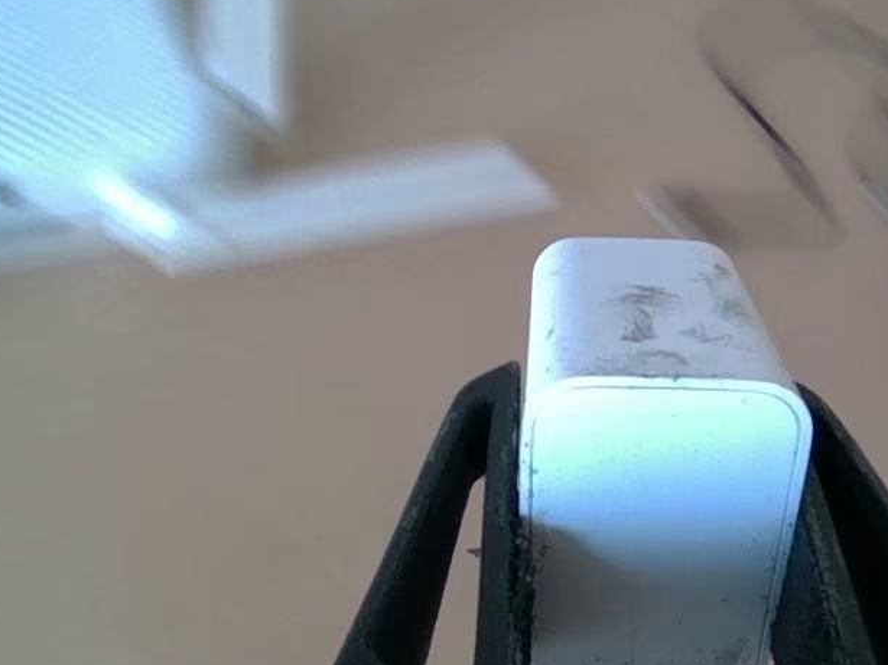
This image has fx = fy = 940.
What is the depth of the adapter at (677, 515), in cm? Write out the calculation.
Actual size ≈ 2.9 cm
Endpoints: (520, 506), (794, 522)
Size in the image = √((794 − 520)² + (522 − 506)²) = 274 px
Distance = focal length × actual size ÷ size in the image = 940 × 2.9 ÷ 274 = 9.9 cm
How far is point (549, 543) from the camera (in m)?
0.101
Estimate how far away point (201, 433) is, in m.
0.348
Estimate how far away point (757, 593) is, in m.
0.104
